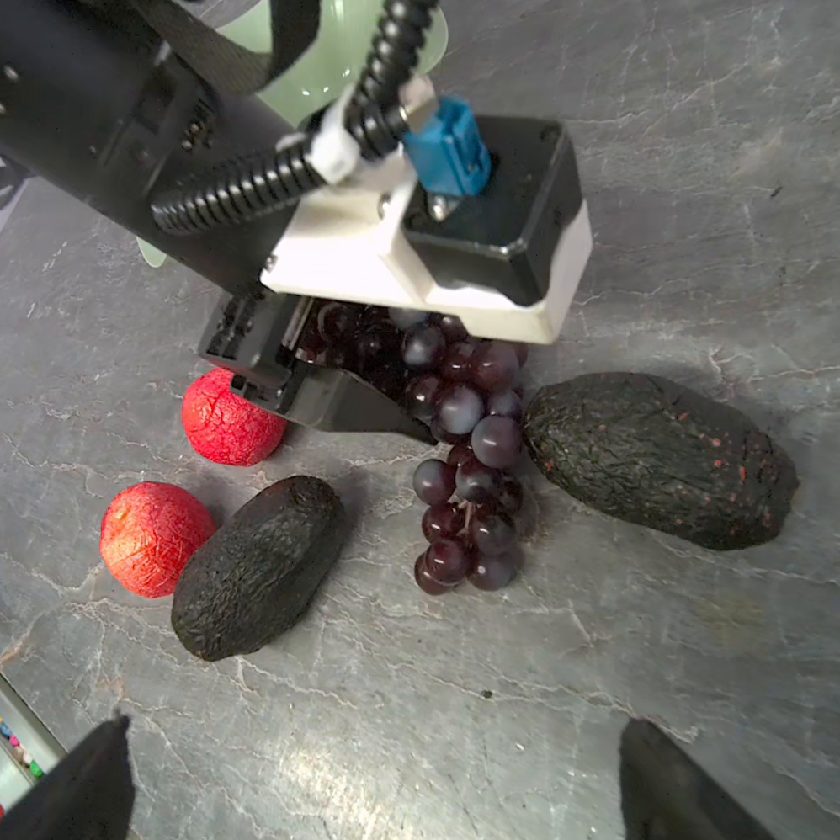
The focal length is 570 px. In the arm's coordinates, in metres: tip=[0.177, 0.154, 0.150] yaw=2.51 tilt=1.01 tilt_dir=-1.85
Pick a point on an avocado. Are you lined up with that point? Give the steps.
Avocado: at (647, 450)
Where the gripper would land if lowered vertically: (551, 736)
Gap right in the picture ~ 0.051 m
Gap up in the picture ~ 0.078 m
Picture right, in the arm's axes = (cos(yaw), sin(yaw)) = (cos(2.51), sin(2.51)) = (-0.807, 0.590)
Picture up, in the arm's axes = (-sin(yaw), cos(yaw)) = (-0.590, -0.807)
Move = gap right * picture right + gap up * picture up = 0.051 * (-0.807, 0.590) + 0.078 * (-0.590, -0.807) = (-0.087, -0.033) m
Target = tip + move = (0.177, 0.154) + (-0.087, -0.033) = (0.090, 0.121) m
Length of the move = sqrt((-0.087)**2 + (-0.033)**2) = 0.093 m
Lined up (within 0.02 m)? 0.093 >= 0.02, so no
